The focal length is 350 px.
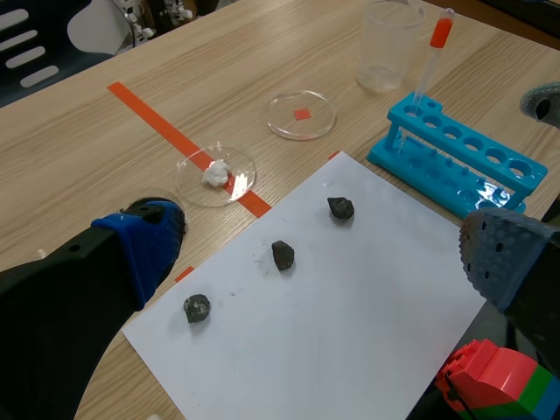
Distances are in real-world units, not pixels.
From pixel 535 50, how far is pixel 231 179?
0.528 meters

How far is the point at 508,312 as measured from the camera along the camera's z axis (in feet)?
0.290

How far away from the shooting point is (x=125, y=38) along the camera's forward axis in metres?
1.767

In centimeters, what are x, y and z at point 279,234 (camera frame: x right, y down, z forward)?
(-0.4, 1.8, 34.5)

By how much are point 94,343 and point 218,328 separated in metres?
0.223

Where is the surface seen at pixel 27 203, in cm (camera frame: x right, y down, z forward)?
(-27.6, -1.4, 36.8)

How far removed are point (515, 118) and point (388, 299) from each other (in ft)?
1.059

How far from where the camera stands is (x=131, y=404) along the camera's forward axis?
0.259 meters

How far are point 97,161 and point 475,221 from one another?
41.4cm

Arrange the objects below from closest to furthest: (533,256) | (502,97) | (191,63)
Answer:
(533,256)
(502,97)
(191,63)

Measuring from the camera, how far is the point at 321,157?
1.335 feet

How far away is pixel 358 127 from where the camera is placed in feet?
1.430

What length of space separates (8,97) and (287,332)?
1064 millimetres

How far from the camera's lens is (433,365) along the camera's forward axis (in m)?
0.273

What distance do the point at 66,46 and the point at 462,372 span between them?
121.3 centimetres

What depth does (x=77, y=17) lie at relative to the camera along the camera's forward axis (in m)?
1.528

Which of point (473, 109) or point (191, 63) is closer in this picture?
point (473, 109)

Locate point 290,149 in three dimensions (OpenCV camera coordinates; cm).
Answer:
(0.8, -8.1, 41.4)

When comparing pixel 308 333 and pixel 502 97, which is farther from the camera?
pixel 502 97

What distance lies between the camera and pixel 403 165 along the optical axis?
1.244ft

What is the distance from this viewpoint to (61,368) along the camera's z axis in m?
0.069

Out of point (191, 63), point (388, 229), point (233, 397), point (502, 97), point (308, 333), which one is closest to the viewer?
point (233, 397)

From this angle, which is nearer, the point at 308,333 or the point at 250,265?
the point at 308,333
